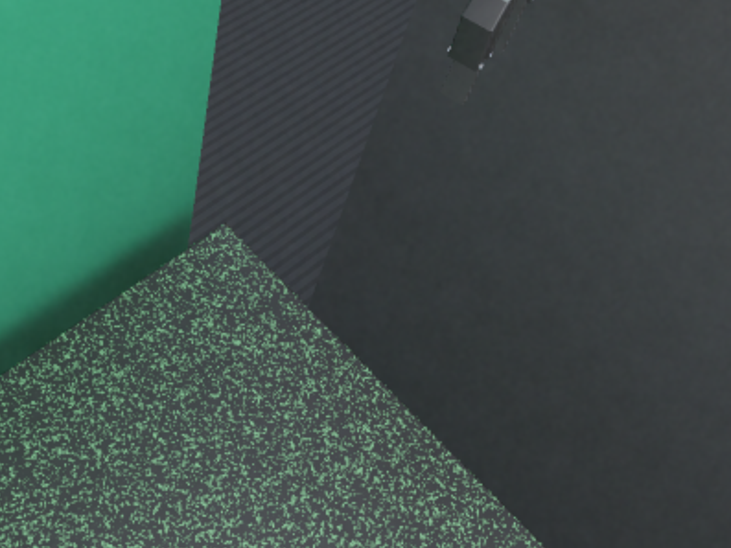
Operator: distance from camera to point (214,26)? No need to be exact.
Robot: 790mm
Operator: Given point (67,26) and point (680,353), return the one farther from the camera.
Robot: point (680,353)
Operator: Measure the straight-line distance from point (210,118) to point (140,479). No need to be exact.
Robot: 1409mm
Operator: Check whether the distance from the camera to point (140,479) exceeds 400mm. (Y/N)
Robot: Y
